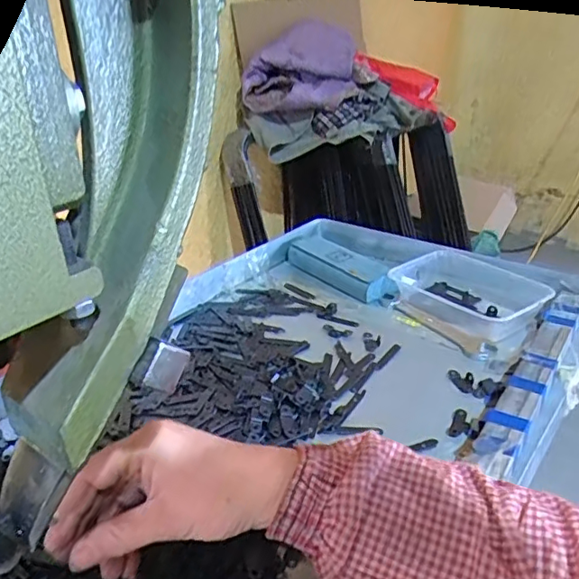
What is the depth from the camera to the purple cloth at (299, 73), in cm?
148.3
